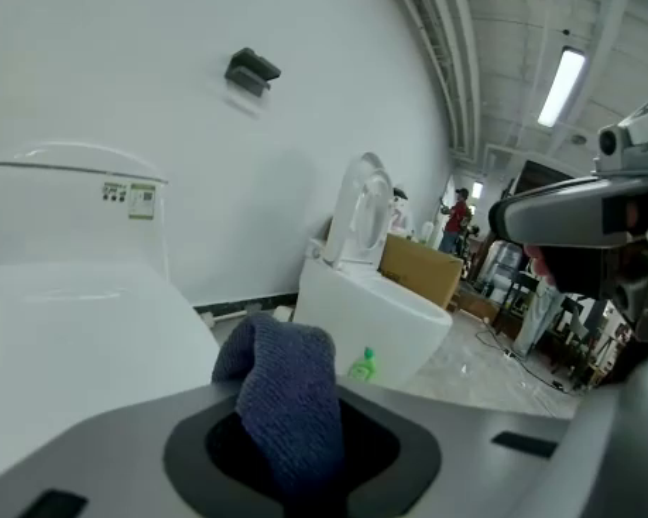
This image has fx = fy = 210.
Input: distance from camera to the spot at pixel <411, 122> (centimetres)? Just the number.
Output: 187.8
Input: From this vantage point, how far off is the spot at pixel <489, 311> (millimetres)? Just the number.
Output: 2864
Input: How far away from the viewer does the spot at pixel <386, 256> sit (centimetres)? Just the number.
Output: 116.8
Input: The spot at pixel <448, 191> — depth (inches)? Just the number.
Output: 172.6
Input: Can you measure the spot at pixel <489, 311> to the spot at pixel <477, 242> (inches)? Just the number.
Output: 94.6
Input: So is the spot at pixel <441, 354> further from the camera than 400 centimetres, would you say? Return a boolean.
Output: False
